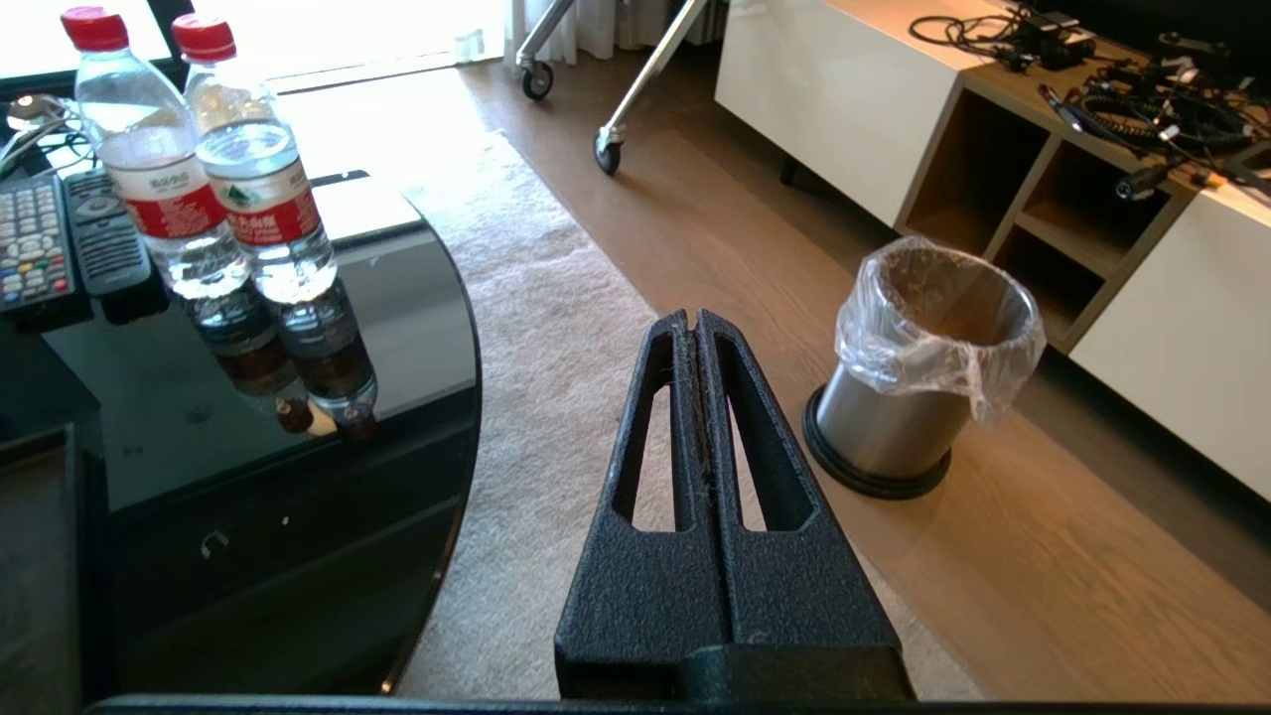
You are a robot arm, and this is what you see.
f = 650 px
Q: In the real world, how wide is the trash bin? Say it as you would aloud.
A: twenty-one centimetres
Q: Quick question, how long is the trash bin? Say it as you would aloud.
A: thirty-seven centimetres
